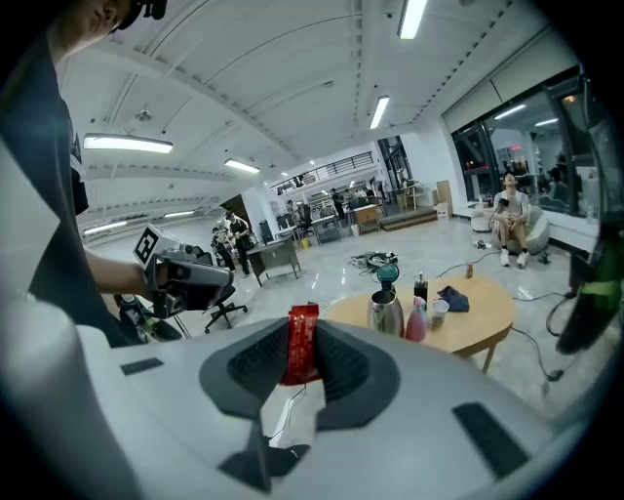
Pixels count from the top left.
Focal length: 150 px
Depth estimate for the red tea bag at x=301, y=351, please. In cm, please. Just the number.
9.9
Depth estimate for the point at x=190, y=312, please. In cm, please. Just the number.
232.6
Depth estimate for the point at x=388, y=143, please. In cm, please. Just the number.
427.0
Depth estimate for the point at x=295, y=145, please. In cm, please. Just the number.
329.5
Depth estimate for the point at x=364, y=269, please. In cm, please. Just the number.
218.4
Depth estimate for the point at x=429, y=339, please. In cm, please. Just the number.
42.7
